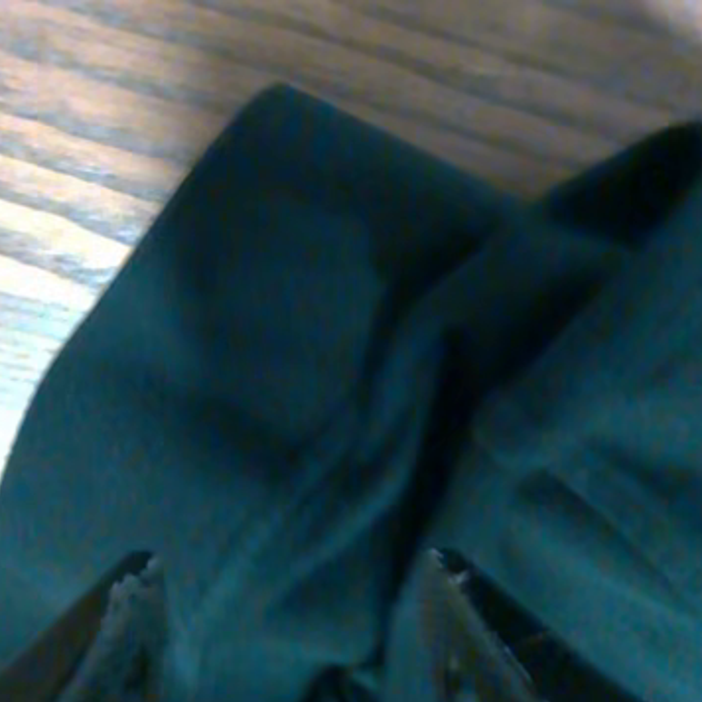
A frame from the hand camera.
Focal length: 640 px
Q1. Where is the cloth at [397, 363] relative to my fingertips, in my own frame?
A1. 0.024 metres to the right, 0.007 metres up, 0.059 metres forward

